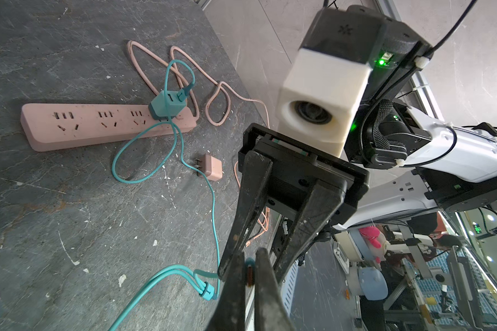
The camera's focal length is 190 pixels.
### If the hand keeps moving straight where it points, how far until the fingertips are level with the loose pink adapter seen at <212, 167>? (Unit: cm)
26.2 centimetres.

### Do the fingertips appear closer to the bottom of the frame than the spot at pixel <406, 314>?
No.

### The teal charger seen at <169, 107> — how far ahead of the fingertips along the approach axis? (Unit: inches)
9.1 inches.

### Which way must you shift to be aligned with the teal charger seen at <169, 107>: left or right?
Left.

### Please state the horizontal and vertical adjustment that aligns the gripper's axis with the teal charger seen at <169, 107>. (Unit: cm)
12.6 centimetres to the left / 2.0 centimetres up.

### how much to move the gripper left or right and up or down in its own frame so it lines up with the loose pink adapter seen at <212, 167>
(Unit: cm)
7.5 centimetres to the left / 9.9 centimetres down.

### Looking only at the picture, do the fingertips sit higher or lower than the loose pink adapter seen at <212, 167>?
Lower.

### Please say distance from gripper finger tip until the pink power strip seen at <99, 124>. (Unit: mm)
256 millimetres.

